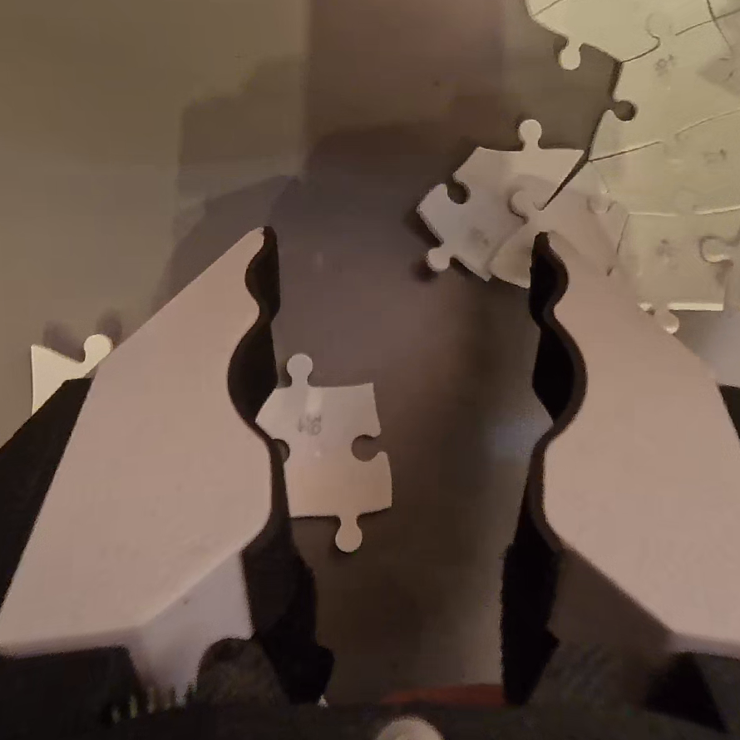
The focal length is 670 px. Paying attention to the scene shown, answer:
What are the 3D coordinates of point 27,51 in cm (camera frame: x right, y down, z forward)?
(-8.0, -7.7, 15.6)

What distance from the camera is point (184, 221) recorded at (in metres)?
0.154

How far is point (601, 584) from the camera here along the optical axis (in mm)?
68

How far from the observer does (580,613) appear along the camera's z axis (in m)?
0.072

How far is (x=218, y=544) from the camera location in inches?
2.87

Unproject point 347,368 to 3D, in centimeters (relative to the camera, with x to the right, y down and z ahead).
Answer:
(-0.4, -0.2, 15.2)

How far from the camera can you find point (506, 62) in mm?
161

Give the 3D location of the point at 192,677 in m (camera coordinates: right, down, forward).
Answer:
(-0.017, 0.030, 0.072)

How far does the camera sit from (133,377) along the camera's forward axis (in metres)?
0.094

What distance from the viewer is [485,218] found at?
15.6cm

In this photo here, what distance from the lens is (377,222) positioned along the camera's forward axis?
0.155 meters

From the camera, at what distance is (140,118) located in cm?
15.6
